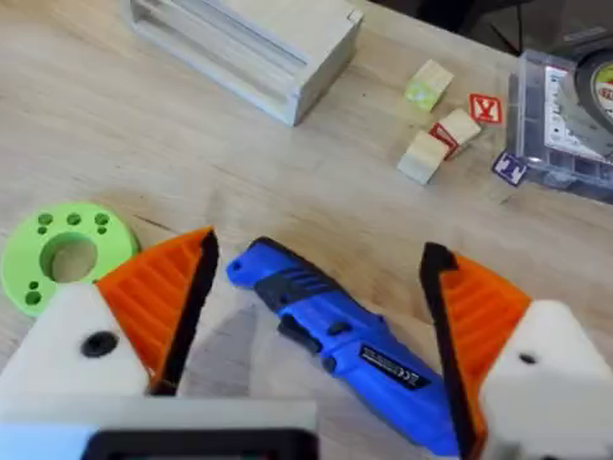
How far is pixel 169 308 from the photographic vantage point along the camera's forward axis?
167 millimetres

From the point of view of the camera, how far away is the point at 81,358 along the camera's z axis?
0.143 metres

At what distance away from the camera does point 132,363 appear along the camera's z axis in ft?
0.464

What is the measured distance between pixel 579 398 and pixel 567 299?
0.976 ft

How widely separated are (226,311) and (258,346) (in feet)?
0.117

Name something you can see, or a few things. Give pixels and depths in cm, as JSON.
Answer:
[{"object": "screwdriver", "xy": [342, 343], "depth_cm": 31.2}]

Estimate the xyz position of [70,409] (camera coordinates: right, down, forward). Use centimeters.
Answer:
(-6.2, 4.7, 12.5)

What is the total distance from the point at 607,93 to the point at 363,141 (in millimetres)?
242

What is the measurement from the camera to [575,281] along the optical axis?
40.4 cm

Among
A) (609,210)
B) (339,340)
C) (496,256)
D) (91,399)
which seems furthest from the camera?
(609,210)

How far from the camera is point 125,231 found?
0.343 m

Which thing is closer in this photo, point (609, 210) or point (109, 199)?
point (109, 199)

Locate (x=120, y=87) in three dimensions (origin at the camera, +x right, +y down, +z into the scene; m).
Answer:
(-0.163, -0.125, 0.409)

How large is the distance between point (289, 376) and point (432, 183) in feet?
0.689

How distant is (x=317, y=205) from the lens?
0.395m

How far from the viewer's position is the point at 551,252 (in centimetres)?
41.2

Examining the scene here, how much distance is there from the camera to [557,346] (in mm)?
154
